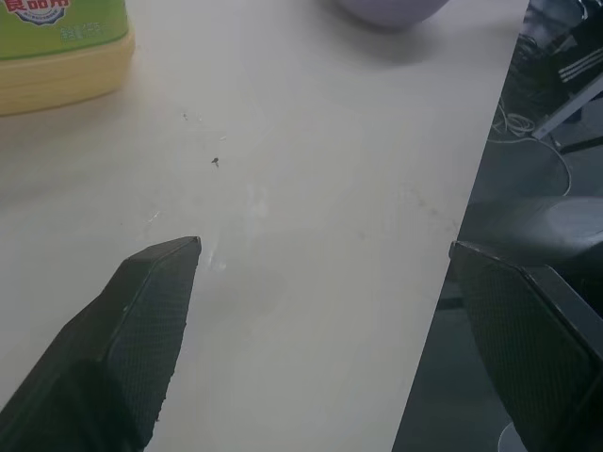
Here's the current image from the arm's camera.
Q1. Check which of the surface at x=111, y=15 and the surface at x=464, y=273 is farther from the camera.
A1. the surface at x=111, y=15

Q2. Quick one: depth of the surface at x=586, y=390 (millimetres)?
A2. 61 millimetres

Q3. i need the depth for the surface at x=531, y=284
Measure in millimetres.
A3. 72 millimetres

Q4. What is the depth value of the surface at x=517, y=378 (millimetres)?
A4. 72 millimetres

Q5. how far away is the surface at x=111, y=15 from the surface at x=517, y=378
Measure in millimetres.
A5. 237 millimetres

